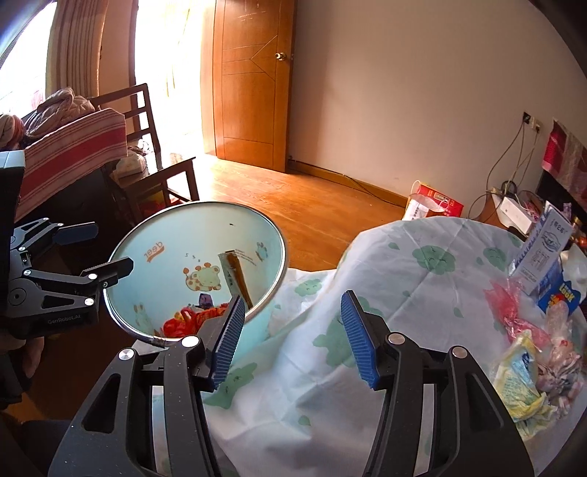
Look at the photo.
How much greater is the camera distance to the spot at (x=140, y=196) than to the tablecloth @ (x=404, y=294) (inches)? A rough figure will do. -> 35 inches
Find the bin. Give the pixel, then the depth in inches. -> (x=165, y=235), 12 inches
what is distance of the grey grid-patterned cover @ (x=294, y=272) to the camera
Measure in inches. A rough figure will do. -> grey grid-patterned cover not visible
